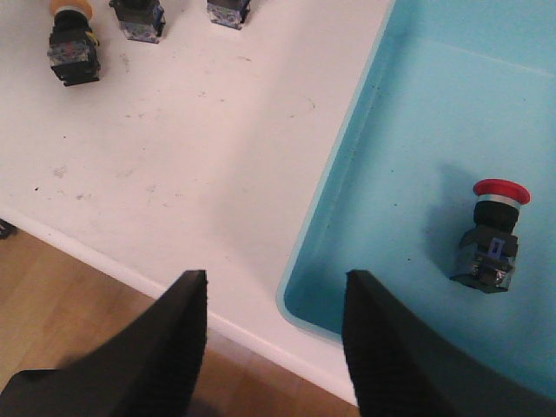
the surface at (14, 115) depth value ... 39.9 cm.
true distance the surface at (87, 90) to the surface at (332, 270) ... 28.3 cm.
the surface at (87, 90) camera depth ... 40.8 cm.
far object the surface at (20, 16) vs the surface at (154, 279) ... The surface at (20, 16).
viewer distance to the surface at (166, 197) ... 36.4 cm.
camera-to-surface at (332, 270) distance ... 32.7 cm.
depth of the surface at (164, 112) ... 39.8 cm.
